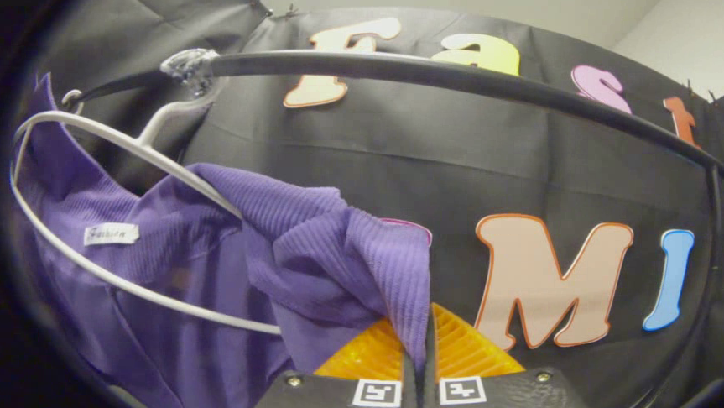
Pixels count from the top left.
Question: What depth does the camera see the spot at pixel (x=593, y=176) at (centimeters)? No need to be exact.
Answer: 39 centimeters or so.

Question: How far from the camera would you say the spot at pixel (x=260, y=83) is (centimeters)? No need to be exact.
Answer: 62 centimeters or so.

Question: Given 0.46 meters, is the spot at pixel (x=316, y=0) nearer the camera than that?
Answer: no

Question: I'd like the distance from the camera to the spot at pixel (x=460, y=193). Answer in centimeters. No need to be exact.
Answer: Close to 44 centimeters.

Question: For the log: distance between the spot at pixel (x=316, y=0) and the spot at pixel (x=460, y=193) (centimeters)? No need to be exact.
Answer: Around 97 centimeters.

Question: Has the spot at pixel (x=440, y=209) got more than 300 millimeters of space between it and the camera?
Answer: yes

